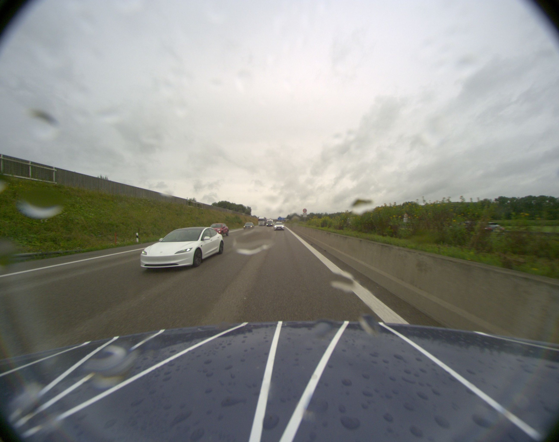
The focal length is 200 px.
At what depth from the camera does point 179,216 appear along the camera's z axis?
3893cm

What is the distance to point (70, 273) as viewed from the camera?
723 centimetres

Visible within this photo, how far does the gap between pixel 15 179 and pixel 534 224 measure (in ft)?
106

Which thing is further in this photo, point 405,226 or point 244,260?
point 244,260

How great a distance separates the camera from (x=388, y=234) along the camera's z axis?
7.30 metres

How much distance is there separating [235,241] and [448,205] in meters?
14.9

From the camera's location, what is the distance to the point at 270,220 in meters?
77.1

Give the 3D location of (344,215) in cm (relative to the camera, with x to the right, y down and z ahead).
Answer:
(446, -52, 1376)

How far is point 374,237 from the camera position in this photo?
8.32 meters

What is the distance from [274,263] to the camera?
25.6 feet

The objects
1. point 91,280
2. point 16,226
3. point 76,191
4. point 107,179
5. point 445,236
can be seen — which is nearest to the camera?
point 445,236

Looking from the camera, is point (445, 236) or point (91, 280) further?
point (91, 280)

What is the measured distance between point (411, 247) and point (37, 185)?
101 ft

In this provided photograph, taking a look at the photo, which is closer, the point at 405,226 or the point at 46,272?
the point at 405,226

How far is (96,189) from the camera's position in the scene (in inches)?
1067

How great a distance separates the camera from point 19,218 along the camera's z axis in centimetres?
1431

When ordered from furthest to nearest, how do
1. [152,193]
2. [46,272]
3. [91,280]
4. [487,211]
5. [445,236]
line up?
[152,193], [46,272], [91,280], [445,236], [487,211]

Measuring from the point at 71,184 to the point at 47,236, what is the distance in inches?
544

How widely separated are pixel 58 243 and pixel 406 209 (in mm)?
22108

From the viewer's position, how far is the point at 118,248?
1510 centimetres

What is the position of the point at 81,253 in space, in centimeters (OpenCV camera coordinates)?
(-1275, 194, 1257)

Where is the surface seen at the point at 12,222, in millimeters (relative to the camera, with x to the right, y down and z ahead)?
(-18407, -22, 13483)

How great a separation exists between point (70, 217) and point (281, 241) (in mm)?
19285
